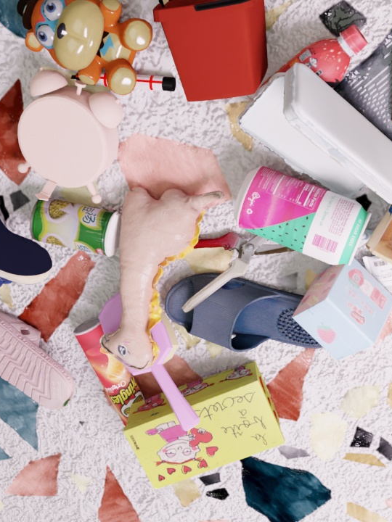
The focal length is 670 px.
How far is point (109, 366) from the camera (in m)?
1.053
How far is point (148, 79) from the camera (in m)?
0.883
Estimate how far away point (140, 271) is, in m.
0.906
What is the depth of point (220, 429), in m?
0.991
